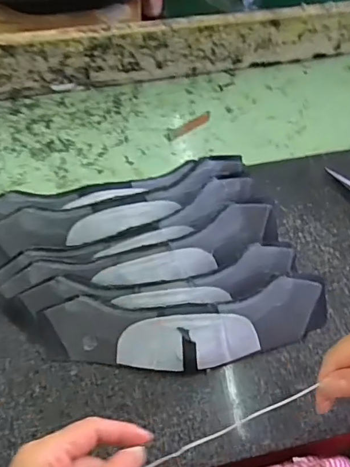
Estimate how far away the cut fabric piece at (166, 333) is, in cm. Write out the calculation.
Edges: (59, 341), (325, 314)
Physical size ≈ 28.6 cm
Size in the image = sqrt((325 - 59)^2 + (341 - 314)^2) = 267 px
Focal length ≈ 460 px
Distance = focal length * physical size / size in the image = 460 * 28.6 / 267 = 49.3 cm
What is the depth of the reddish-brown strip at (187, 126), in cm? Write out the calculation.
Edges: (165, 137), (210, 115)
Physical size ≈ 7.0 cm
Size in the image = sqrt((210 - 165)^2 + (137 - 115)^2) = 50 px
Distance = focal length * physical size / size in the image = 460 * 7.0 / 50 = 64.4 cm
